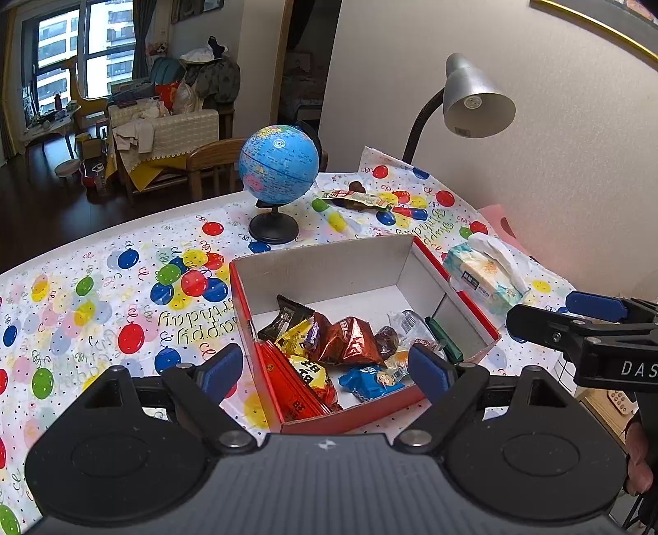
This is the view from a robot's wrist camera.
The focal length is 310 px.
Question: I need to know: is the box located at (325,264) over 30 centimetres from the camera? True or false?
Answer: true

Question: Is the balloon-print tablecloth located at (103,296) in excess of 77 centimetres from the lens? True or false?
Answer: false

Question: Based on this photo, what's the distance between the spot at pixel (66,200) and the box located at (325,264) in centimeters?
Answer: 260.9 centimetres or so.

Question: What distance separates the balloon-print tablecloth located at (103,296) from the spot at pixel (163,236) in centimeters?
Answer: Estimated: 17.7 centimetres.

